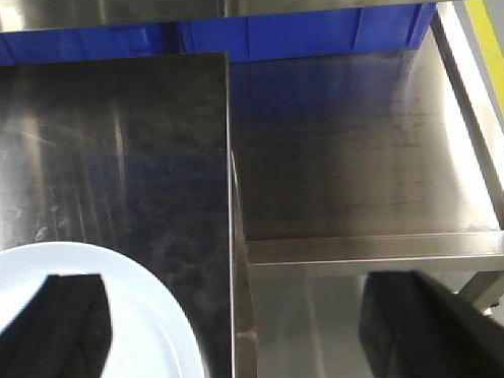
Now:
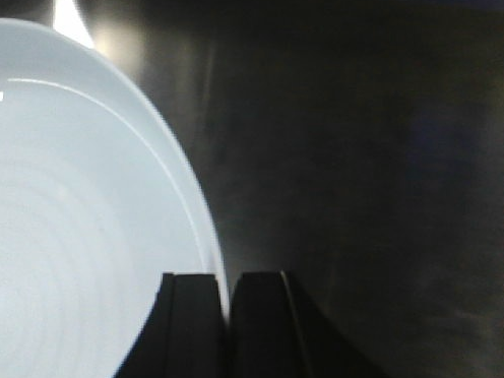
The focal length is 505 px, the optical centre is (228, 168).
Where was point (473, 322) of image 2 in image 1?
[199, 270]
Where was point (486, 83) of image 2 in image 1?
[200, 101]
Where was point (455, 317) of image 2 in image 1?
[185, 269]
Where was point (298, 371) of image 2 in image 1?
on the gripper
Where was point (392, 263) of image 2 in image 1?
[135, 242]
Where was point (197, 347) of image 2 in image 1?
on the gripper
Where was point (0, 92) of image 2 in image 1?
out of view
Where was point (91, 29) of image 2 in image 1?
out of view
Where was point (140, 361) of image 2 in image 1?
on the gripper
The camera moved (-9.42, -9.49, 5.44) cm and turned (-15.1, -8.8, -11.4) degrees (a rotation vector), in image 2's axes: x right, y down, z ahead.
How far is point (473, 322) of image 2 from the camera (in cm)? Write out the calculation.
Match in image 1: (199, 270)
Lens distortion: small
With the camera's turn undone = (199, 270) rotated by (15.1, 8.8, 11.4) degrees = (270, 136)
Disparity in x = 270 - 473 = -203 px
Pixels from centre = 270 - 228 = 42 px
Depth = (focal length * move right - pixels from centre * move ahead) / disparity = (505 * (-9.42) - 42 * 5.44) / (-203) = (-4757.1 - 228.48) / (-203) = -4985.58 / (-203) = 24.6 cm
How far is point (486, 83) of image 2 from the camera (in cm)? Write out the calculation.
Match in image 1: (200, 101)
Lens distortion: small
With the camera's turn undone = (200, 101) rotated by (15.1, 8.8, 11.4) degrees = (308, -40)
Disparity in x = 308 - 486 = -178 px
Pixels from centre = 308 - 228 = 80 px
Depth = (focal length * move right - pixels from centre * move ahead) / disparity = (505 * (-9.42) - 80 * 5.44) / (-178) = (-4757.1 - 435.2) / (-178) = -5192.3 / (-178) = 29.2 cm
